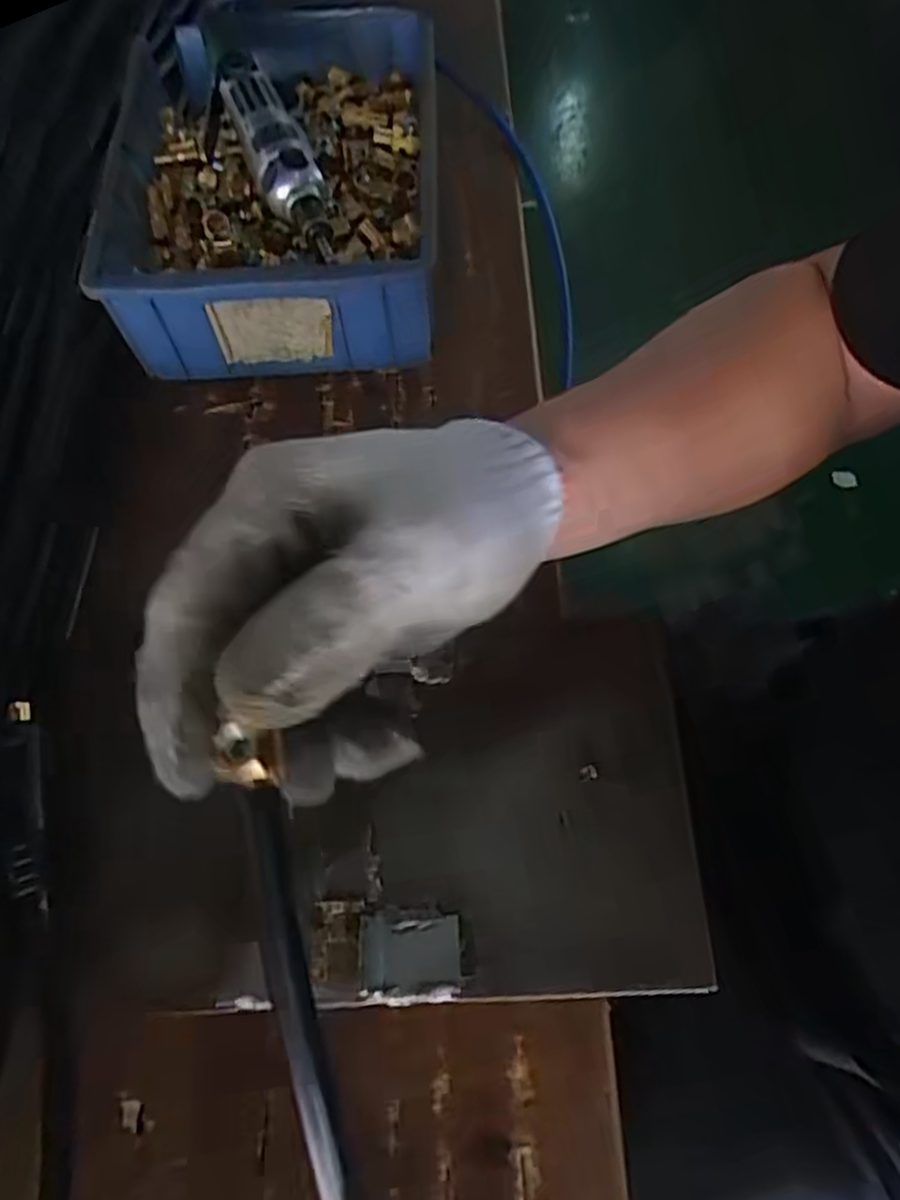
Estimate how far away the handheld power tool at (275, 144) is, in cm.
43.7
